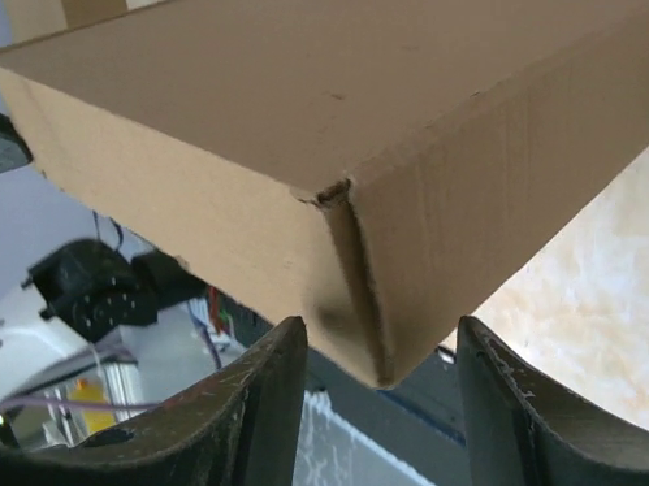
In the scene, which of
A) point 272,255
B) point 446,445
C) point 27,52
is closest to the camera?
point 272,255

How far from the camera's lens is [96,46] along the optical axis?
0.271 metres

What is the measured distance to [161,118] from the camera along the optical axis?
174mm

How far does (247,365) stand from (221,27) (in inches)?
7.68

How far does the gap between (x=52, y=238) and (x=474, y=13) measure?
2.477 ft

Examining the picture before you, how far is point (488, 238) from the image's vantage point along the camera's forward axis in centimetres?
15.5

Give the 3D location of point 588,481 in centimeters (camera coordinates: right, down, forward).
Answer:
(2.5, 2.2, 4.9)

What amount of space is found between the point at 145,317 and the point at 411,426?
0.280 m

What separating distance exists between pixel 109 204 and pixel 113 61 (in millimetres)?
58

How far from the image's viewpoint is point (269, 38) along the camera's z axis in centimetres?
22.6

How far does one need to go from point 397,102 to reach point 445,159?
0.079ft

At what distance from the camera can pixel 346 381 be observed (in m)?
0.471

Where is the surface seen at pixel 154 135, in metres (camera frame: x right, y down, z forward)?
(-0.048, -0.031, 0.169)

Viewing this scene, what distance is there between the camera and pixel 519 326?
323 mm

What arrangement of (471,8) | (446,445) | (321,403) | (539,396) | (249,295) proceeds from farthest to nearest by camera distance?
(321,403) > (446,445) > (471,8) > (249,295) > (539,396)

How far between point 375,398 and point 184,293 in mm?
239

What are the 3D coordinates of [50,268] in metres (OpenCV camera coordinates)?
(-0.240, 0.023, 0.530)

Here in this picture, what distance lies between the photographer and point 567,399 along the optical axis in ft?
0.279

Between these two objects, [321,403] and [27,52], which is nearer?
[27,52]

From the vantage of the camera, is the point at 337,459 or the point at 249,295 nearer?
the point at 249,295

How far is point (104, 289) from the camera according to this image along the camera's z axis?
52.1 centimetres

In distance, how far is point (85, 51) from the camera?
265 mm
